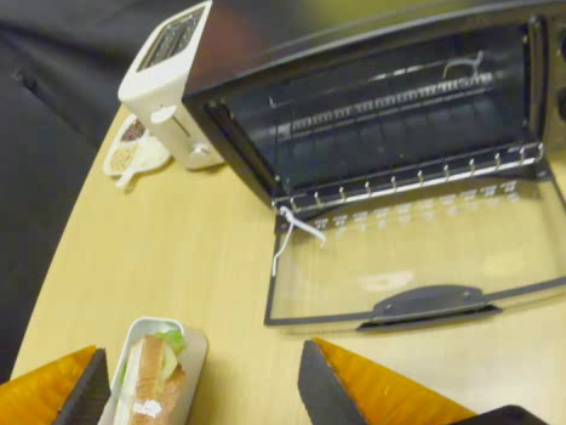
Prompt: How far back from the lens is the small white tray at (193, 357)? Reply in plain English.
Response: The camera sees the small white tray at (193, 357) at a depth of 321 mm.

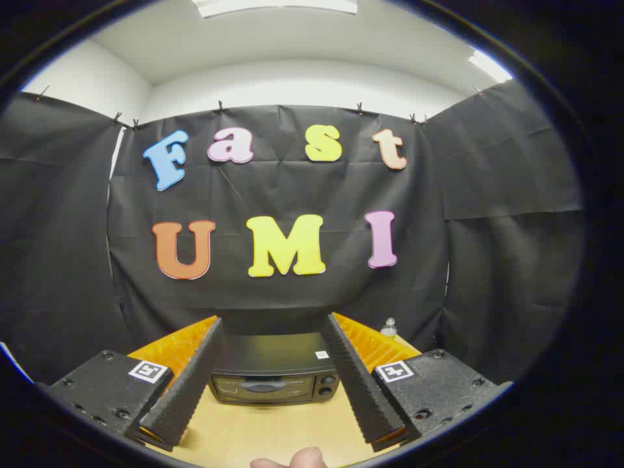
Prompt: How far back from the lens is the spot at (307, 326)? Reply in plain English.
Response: The camera sees the spot at (307, 326) at a depth of 847 mm.

